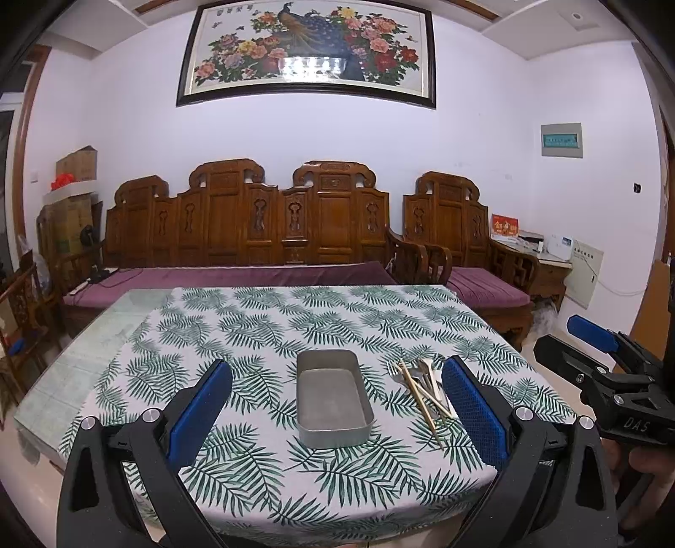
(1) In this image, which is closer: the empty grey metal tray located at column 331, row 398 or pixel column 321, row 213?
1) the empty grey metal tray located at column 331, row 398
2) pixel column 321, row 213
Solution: 1)
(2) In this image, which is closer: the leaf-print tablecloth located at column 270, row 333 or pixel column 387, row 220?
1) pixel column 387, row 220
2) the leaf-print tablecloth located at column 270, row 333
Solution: 2)
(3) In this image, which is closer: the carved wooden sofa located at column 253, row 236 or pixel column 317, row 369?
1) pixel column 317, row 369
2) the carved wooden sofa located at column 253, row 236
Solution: 1)
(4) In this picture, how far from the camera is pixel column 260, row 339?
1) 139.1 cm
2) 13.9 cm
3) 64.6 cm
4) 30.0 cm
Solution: 3)
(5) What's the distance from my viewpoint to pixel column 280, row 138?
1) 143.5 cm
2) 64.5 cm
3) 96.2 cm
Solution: 1)
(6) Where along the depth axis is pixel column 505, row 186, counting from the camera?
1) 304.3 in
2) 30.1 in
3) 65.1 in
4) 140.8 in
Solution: 3)
